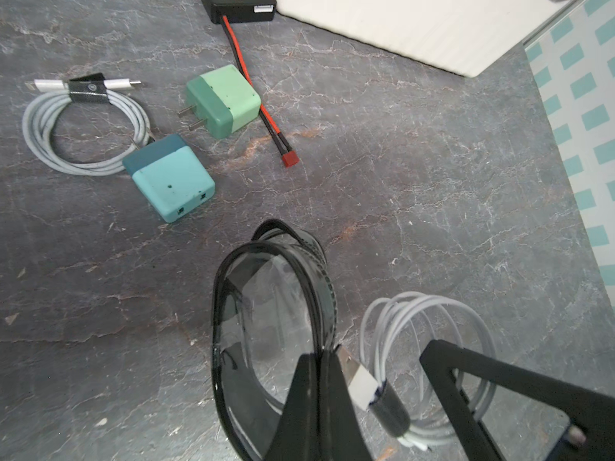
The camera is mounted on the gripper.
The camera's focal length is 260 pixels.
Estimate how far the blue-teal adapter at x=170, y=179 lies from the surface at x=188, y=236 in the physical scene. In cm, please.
My estimate is 4.2 cm.
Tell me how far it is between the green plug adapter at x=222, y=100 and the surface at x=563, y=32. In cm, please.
roughly 65.1 cm
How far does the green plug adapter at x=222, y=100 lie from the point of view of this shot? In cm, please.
The green plug adapter at x=222, y=100 sits about 20.2 cm away.
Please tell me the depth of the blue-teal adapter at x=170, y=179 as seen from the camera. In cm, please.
17.6 cm or so.
